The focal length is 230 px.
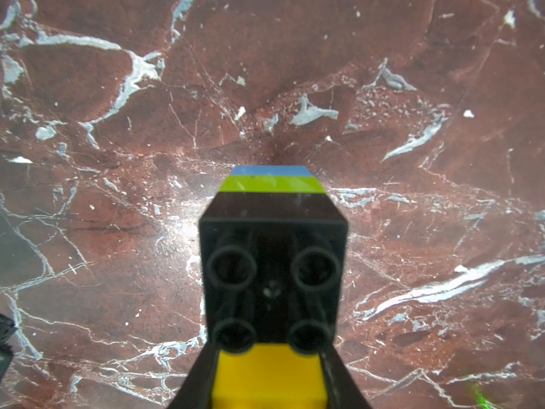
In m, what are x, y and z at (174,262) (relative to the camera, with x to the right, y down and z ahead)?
(-0.073, 0.040, 0.169)

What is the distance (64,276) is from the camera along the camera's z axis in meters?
0.176

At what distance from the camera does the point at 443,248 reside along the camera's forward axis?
6.32 inches

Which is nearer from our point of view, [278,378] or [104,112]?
[278,378]

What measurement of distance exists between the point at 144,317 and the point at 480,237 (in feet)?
0.849

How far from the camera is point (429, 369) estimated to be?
21.0 centimetres

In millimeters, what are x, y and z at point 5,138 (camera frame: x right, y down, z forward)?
(-163, -38, 135)

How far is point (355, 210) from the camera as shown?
5.91 inches

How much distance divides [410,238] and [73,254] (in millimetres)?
243

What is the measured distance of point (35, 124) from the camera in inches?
5.18

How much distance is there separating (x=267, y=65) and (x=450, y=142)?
0.111 m

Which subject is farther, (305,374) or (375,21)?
(375,21)

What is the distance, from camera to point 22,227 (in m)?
0.160

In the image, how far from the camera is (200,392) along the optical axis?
0.063 meters

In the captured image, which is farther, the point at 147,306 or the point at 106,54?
the point at 147,306

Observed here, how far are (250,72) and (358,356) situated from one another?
22.5cm

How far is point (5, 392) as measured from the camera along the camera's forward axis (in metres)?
0.240

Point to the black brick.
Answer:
[272,269]
